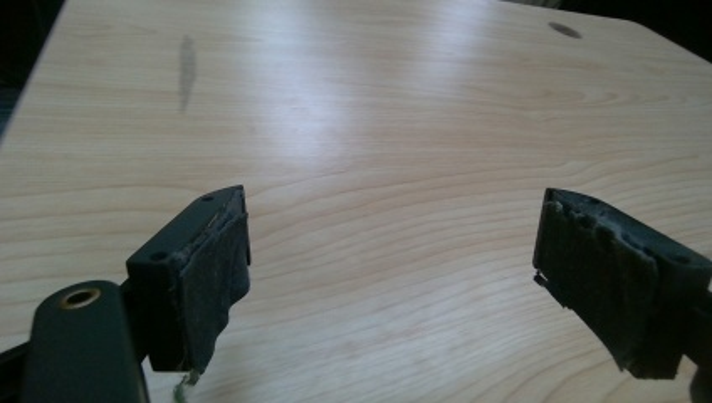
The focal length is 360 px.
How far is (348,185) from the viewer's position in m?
0.180

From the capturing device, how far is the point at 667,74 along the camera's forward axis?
0.464m

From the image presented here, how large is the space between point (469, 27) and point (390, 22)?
0.106 m

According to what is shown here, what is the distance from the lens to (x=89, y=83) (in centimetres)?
18.7

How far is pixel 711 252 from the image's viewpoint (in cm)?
21.5

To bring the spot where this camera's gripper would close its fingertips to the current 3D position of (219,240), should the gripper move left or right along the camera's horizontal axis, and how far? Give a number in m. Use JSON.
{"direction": "left", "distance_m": 0.040}

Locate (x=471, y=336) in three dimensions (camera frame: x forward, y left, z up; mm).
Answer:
(138, -44, -52)

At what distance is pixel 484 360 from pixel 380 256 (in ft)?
0.181

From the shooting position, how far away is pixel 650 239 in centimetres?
7.0

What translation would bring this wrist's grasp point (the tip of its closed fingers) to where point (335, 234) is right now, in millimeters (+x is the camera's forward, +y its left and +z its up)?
(44, 19, -8)

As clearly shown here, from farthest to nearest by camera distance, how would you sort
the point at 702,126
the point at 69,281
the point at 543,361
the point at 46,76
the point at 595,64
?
1. the point at 595,64
2. the point at 702,126
3. the point at 46,76
4. the point at 543,361
5. the point at 69,281

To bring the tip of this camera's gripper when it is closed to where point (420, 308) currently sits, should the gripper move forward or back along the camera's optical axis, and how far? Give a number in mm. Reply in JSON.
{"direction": "forward", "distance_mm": 29}

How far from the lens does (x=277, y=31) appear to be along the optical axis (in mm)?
283

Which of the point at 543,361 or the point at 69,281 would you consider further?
the point at 543,361

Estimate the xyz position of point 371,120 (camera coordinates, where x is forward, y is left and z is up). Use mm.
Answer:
(226, -11, 50)

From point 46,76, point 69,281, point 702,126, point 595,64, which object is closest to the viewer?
point 69,281

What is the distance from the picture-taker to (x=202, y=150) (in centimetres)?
17.3

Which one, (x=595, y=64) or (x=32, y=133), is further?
(x=595, y=64)

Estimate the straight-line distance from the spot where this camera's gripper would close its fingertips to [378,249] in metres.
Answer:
0.047

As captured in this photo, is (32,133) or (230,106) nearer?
(32,133)

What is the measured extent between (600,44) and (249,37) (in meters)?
0.482

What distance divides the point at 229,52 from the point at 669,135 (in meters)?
0.379

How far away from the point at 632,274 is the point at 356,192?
0.122m

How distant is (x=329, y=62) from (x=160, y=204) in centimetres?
16.9

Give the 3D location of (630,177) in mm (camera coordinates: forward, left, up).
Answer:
(256, -196, 17)

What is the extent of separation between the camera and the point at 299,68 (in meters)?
0.251

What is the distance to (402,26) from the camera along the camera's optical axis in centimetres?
35.5
